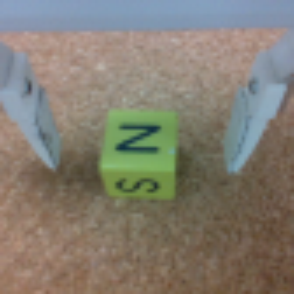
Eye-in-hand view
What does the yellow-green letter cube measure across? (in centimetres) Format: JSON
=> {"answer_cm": 3.4}
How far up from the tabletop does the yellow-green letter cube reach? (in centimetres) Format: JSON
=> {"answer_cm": 3.4}
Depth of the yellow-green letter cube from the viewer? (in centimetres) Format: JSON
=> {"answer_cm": 17.1}
